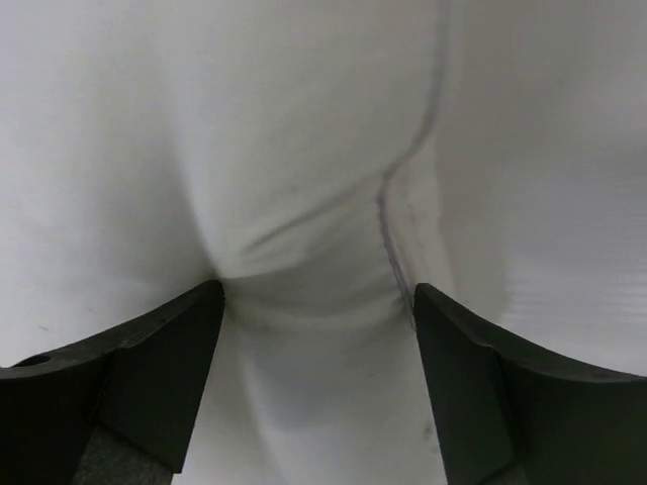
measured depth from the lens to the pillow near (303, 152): 0.13 m.
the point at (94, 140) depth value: 0.13 m.
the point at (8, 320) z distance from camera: 0.15 m.
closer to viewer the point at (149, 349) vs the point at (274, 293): The point at (149, 349).
